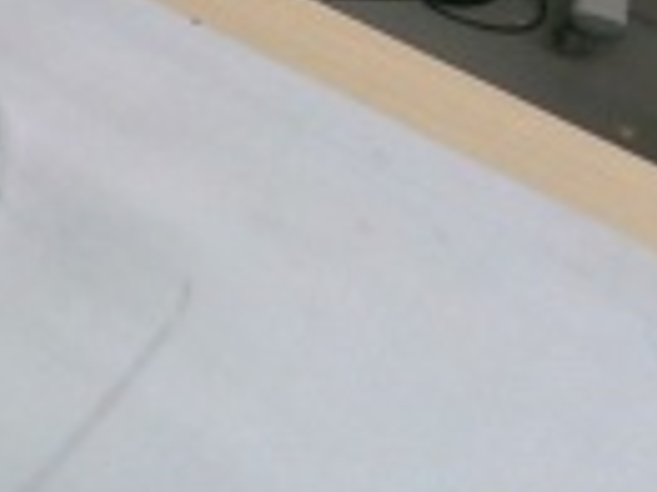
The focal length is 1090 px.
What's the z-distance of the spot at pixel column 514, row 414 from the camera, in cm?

32.7 cm

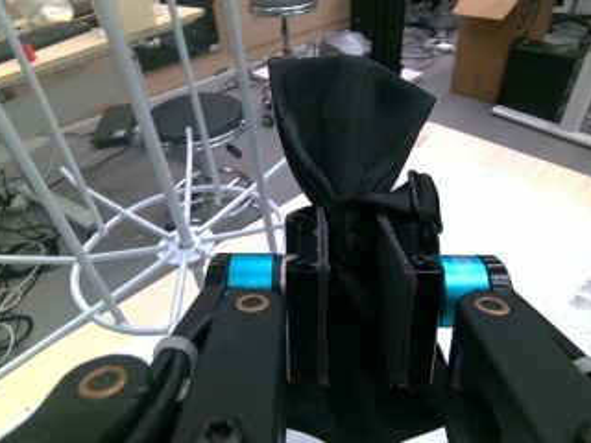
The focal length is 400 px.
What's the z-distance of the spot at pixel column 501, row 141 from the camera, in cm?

188.2 cm

